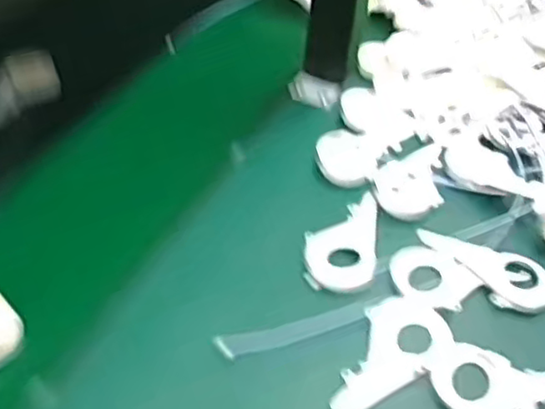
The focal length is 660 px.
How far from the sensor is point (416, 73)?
2.036ft

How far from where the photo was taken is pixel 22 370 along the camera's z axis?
0.450m

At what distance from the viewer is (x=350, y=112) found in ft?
1.899

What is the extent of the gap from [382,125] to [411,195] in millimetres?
90

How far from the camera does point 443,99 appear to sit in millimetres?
585

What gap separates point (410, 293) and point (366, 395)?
0.084 m

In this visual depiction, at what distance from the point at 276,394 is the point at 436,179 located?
21.1 centimetres

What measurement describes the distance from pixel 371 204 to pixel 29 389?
271mm

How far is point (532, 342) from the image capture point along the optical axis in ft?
1.470

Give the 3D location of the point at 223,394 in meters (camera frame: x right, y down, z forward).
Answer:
(-0.034, 0.131, 0.481)

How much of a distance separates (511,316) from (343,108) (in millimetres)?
223

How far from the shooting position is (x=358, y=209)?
508mm

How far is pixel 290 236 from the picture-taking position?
1.638 ft

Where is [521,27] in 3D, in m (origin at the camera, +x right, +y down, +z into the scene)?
(0.246, -0.175, 0.632)

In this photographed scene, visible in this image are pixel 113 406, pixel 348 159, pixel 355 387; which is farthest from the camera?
pixel 348 159

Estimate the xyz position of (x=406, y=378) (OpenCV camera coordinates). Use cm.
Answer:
(8.4, 10.7, 42.4)

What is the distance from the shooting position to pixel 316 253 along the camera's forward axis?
1.551ft

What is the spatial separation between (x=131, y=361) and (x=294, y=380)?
114 millimetres

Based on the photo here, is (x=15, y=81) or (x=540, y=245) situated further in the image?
(x=15, y=81)

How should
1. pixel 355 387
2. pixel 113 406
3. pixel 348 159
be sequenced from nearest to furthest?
pixel 355 387 < pixel 113 406 < pixel 348 159

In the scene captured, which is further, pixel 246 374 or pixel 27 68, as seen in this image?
pixel 27 68

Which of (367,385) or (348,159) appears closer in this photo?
(367,385)

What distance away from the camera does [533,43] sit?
2.037 ft
